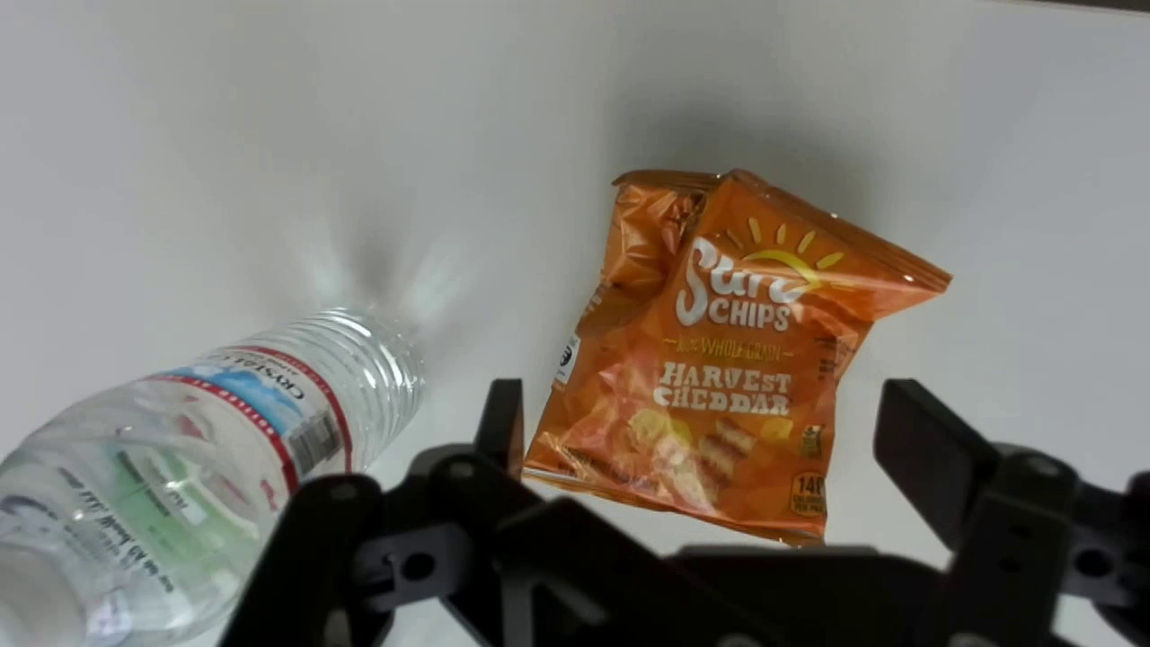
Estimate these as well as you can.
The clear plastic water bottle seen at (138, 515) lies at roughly 139 millimeters from the camera.
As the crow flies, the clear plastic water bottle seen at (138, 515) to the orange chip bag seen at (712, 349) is 194 millimeters.
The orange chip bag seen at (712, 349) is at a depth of 264 millimeters.
